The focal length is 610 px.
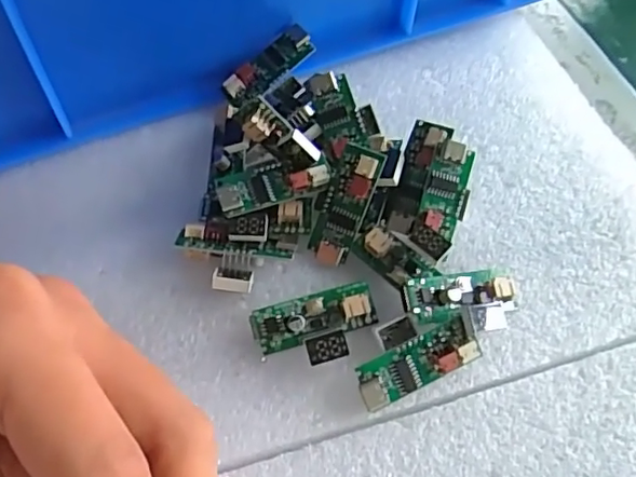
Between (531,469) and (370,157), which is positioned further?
(370,157)

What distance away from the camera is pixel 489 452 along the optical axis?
0.174 metres

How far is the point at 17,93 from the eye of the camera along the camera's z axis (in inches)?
8.35

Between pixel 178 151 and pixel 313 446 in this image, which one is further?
pixel 178 151

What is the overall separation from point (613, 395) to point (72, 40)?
211 mm

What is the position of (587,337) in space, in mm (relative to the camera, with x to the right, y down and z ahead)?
(85, 31, 194)

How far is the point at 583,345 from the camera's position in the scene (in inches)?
7.58

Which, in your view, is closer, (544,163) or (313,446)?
(313,446)

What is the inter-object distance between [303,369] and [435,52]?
0.154 m

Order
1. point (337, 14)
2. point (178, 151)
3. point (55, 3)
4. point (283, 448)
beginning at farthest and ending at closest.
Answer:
1. point (337, 14)
2. point (178, 151)
3. point (55, 3)
4. point (283, 448)

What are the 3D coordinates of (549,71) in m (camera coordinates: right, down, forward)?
(0.099, -0.071, 0.262)

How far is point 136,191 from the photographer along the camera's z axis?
0.219 m

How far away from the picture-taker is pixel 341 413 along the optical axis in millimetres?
179

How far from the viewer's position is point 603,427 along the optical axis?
0.179 meters

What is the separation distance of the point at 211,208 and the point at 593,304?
5.17 inches

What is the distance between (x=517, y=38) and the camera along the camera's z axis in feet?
0.886

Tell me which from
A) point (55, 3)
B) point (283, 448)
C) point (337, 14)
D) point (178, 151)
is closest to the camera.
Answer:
point (283, 448)

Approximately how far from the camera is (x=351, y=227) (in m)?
0.202

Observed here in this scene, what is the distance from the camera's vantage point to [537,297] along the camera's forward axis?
0.665ft

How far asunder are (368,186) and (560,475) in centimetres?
10.1

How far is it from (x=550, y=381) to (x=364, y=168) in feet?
0.284

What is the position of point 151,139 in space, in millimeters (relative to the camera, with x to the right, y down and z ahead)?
(-63, -38, 231)

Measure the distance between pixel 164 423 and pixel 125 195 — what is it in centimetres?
10.7
